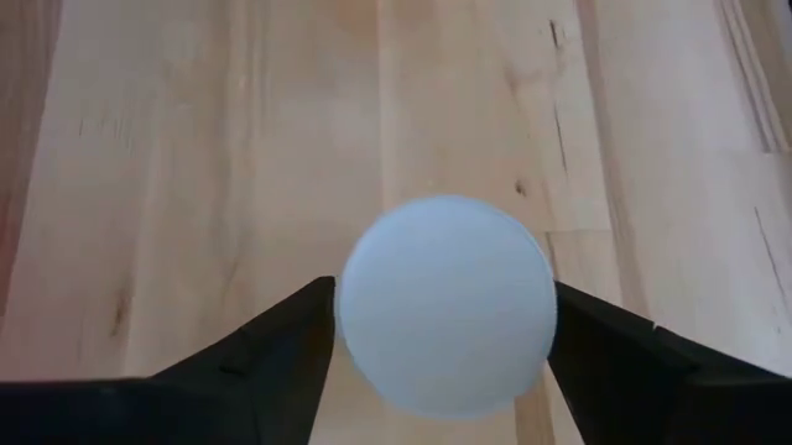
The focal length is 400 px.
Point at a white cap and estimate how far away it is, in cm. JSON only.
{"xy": [447, 289], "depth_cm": 8.1}
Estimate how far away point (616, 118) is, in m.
0.17
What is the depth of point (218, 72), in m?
0.17
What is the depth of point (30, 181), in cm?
15.2
